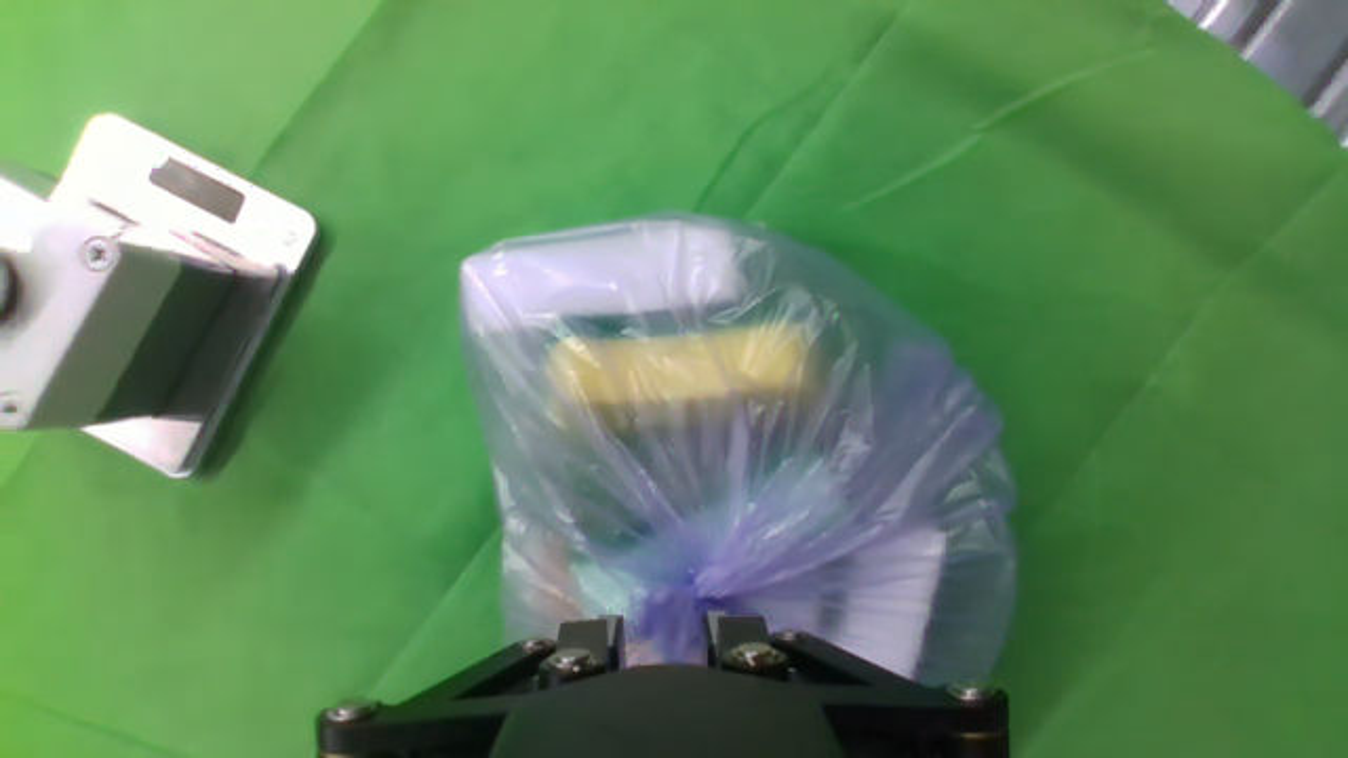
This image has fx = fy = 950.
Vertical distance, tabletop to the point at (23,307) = 102 mm
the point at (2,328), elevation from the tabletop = 102 mm
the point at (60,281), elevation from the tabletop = 101 mm
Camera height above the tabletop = 412 mm
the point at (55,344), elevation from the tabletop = 101 mm
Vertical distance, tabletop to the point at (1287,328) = 0 mm
